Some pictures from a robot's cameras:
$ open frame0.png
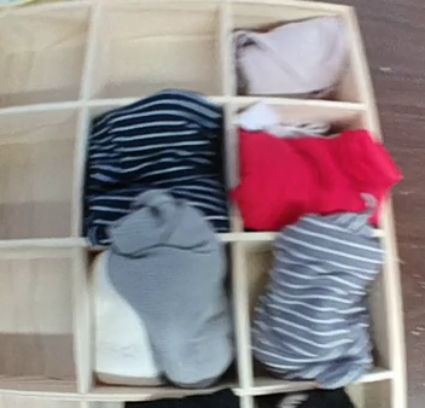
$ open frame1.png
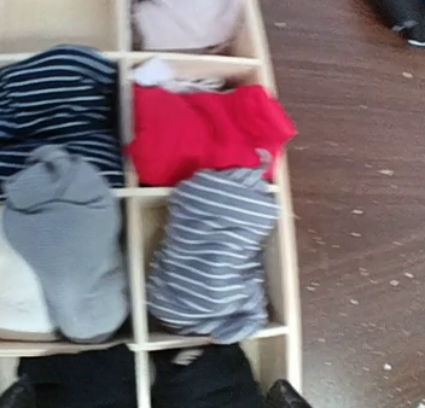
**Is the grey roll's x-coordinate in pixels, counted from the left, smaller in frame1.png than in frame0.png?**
yes

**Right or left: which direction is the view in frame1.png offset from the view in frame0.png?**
right

